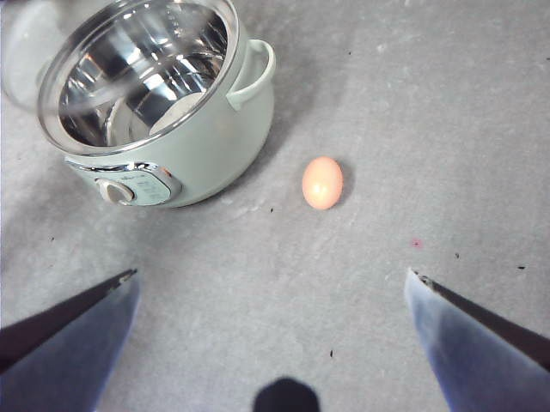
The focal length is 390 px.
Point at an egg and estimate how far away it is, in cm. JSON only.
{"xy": [323, 178], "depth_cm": 39.2}
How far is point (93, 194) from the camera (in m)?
0.52
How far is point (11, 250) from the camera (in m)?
0.52
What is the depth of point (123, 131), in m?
0.49
